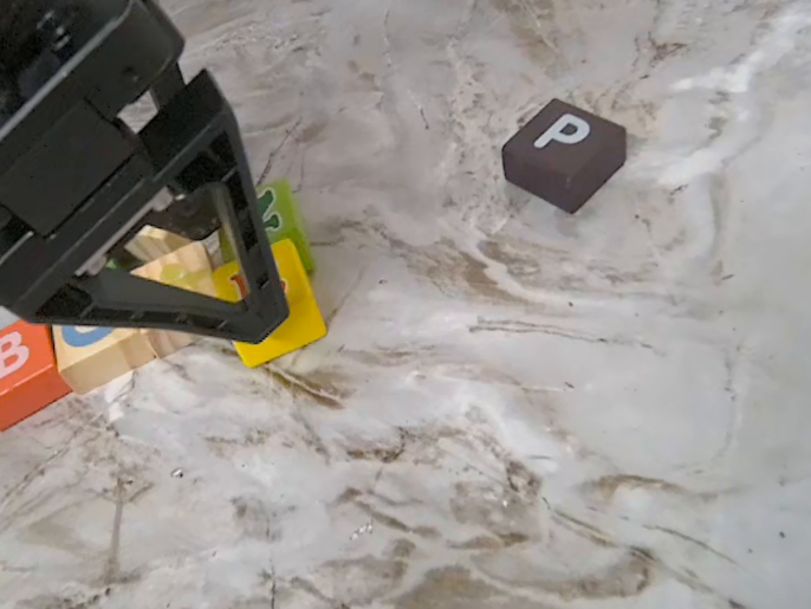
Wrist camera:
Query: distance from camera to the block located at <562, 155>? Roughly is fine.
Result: 10 inches
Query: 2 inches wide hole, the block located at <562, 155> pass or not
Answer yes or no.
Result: yes
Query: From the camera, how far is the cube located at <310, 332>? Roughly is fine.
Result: 10 inches
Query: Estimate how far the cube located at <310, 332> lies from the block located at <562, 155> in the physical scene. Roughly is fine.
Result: 4 inches
